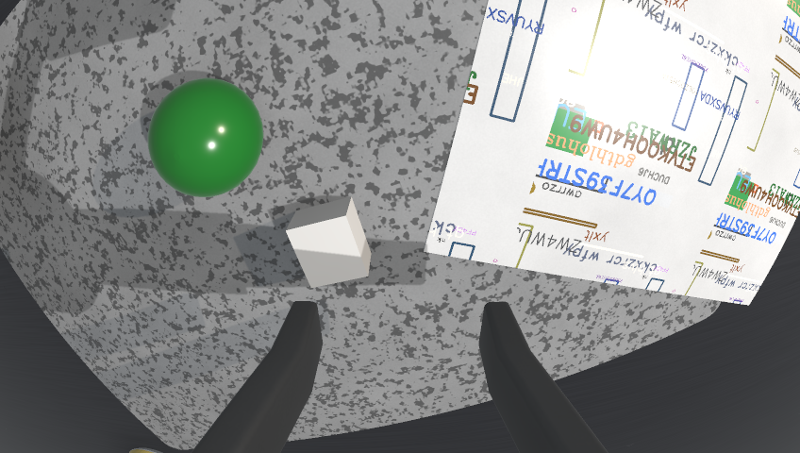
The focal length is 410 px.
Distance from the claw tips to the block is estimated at 1.5 in.
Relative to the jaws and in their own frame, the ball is 2.2 in left, 2.6 in up and 0.0 in forward.
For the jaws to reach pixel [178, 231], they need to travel 3.9 in left, 0.6 in up and 1.5 in forward.
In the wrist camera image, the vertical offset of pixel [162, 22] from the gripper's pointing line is 4.1 in up.
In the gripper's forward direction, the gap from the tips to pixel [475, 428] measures 1.7 in.
